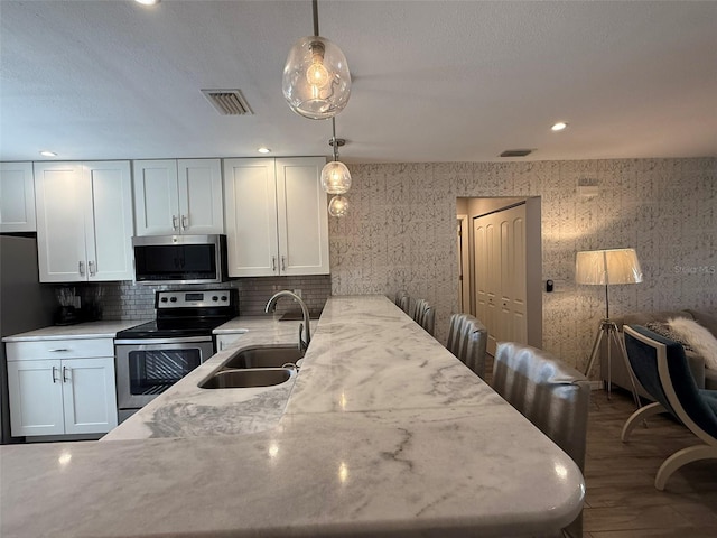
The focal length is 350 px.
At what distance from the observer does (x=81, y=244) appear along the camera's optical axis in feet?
9.98

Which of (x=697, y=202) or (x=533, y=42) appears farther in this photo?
(x=697, y=202)

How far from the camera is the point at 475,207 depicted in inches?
193

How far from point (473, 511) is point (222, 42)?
1.77m

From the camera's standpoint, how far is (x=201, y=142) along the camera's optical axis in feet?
8.78

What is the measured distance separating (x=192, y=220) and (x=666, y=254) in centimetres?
451

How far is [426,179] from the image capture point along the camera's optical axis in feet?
11.3

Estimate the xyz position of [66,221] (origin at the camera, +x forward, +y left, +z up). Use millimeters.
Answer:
(3023, 2511, 410)

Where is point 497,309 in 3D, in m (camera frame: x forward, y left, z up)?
(4.24, -1.68, -0.49)

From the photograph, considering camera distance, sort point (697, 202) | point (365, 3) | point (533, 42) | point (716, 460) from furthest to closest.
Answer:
point (697, 202)
point (716, 460)
point (533, 42)
point (365, 3)

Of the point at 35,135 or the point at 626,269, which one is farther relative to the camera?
the point at 626,269

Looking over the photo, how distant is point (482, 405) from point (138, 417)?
984mm

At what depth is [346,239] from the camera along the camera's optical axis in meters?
3.42

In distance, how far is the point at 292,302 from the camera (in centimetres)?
344

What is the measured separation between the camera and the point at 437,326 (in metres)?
3.47

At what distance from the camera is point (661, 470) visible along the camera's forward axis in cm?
203

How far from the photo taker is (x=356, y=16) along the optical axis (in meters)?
1.33

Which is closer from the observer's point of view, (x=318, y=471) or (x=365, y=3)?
(x=318, y=471)

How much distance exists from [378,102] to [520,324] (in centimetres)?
277

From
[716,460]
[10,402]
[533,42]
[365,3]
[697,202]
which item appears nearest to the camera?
[365,3]

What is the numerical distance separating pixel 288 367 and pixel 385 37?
1508 mm

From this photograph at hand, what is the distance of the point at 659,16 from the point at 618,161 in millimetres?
2487

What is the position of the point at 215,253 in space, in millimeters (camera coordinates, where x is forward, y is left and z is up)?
(2977, 1210, 128)
